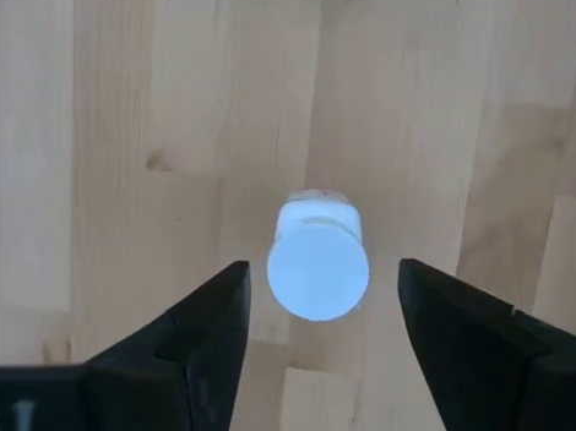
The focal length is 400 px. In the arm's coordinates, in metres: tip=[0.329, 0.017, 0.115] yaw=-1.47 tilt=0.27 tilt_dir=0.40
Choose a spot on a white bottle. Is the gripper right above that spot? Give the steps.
White bottle: pixel (318, 263)
Spot straight below the gripper: (326, 247)
Gap right in the picture ≈ -0.003 m
Gap up in the picture ≈ -0.006 m
Picture right, in the arm's axes = (cos(yaw), sin(yaw)) = (cos(-1.47), sin(-1.47)) = (0.101, -0.995)
Picture up, in the arm's axes = (-sin(yaw), cos(yaw)) = (0.995, 0.101)
Move = gap right × picture right + gap up × picture up = -0.003 × (0.101, -0.995) + (-0.006) × (0.995, 0.101) = (-0.006, 0.002) m
New position = tip + move = (0.329, 0.017) + (-0.006, 0.002) = (0.323, 0.019) m
Distance to move = √((-0.006)² + 0.002²) = 0.006 m
Lined up (within 0.02 m)? 0.006 < 0.02, so yes
